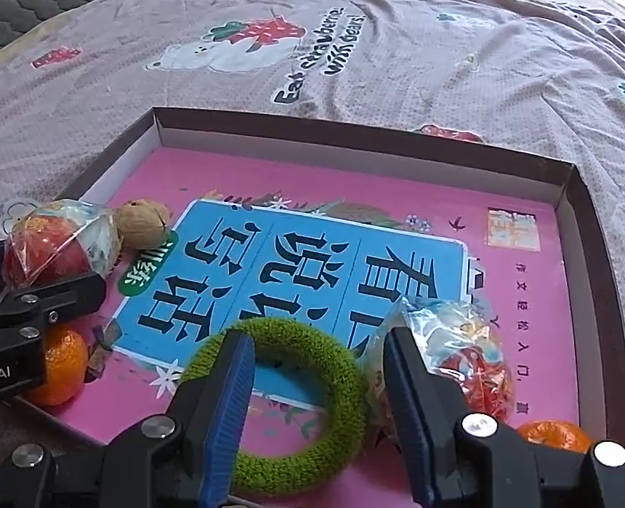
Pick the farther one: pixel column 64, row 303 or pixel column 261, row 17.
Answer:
pixel column 261, row 17
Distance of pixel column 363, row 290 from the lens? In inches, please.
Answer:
8.7
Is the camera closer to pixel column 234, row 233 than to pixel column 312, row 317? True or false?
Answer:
false
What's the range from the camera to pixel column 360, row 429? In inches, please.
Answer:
6.0
